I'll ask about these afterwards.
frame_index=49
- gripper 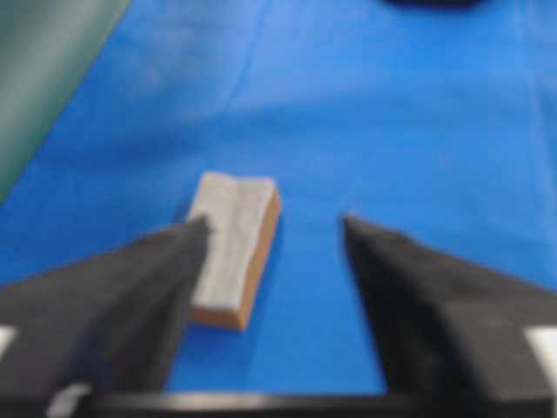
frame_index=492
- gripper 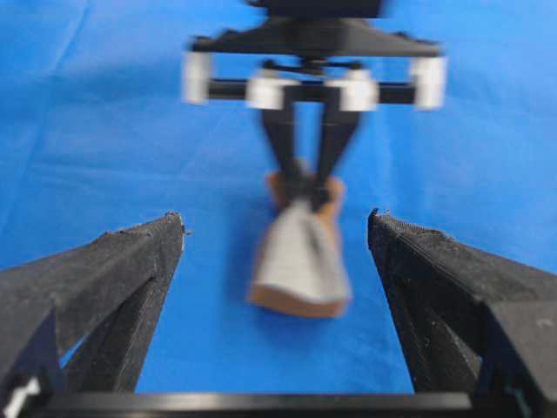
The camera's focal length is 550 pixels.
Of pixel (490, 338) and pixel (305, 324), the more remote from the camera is pixel (305, 324).
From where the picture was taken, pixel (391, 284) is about 145 mm away.
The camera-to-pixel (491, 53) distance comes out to 498 mm.
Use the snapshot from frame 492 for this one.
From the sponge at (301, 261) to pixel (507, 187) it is 192 mm.
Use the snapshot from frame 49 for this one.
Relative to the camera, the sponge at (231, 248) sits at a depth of 353 mm.
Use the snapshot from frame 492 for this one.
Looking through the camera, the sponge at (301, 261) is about 314 mm away.
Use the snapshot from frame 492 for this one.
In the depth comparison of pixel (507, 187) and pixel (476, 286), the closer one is pixel (476, 286).
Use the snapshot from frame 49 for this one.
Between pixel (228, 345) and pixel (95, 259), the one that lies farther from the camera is pixel (228, 345).
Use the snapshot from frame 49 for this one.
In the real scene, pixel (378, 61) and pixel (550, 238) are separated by 233 mm, point to point.
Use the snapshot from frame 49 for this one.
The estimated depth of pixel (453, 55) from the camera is 514 mm.
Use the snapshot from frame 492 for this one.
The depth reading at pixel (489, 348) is 89 mm.
